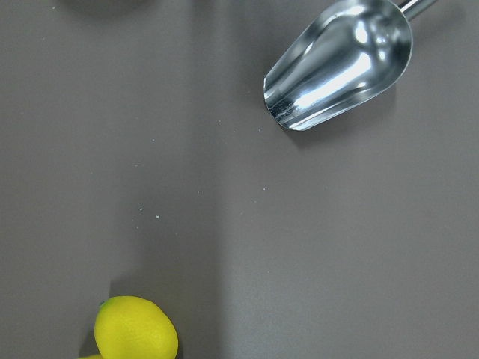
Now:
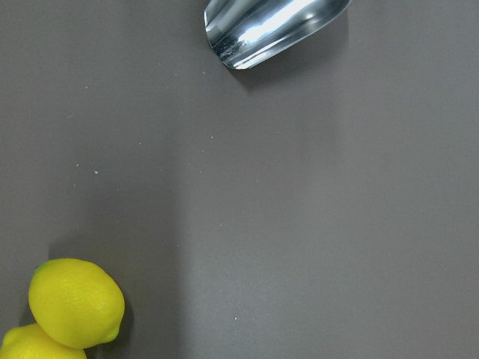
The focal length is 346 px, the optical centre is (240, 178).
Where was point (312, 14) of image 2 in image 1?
[364, 83]
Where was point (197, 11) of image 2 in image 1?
[257, 76]
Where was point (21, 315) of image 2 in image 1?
[81, 344]
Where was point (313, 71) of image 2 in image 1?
[362, 132]
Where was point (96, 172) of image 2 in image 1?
[157, 216]
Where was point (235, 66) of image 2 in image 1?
[289, 127]
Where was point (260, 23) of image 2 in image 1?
[315, 89]
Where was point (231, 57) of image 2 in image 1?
[286, 119]
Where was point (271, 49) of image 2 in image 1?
[323, 114]
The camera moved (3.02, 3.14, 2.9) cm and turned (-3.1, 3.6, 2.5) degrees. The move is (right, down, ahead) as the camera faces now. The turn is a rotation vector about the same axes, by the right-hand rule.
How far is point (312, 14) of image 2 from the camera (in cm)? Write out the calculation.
In image 1: (364, 83)
Lens distortion: small
Without the rotation = (364, 83) rotated by (3.1, -3.6, -2.5) degrees = (337, 60)
Parallax in y = 60 - 14 = 46 px
Pixels from centre = 60 - 178 = -118 px
Depth = (focal length * move down - pixels from centre * move ahead) / parallax = (346 * 3.14 - (-118) * 2.9) / 46 = (1086.44 - (-342.2)) / 46 = 1428.64 / 46 = 31.1 cm
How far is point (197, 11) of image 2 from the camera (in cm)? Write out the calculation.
In image 1: (257, 76)
Lens distortion: small
Without the rotation = (257, 76) rotated by (3.1, -3.6, -2.5) degrees = (230, 55)
Parallax in y = 55 - 11 = 44 px
Pixels from centre = 55 - 178 = -123 px
Depth = (focal length * move down - pixels from centre * move ahead) / parallax = (346 * 3.14 - (-123) * 2.9) / 44 = (1086.44 - (-356.7)) / 44 = 1443.14 / 44 = 32.8 cm
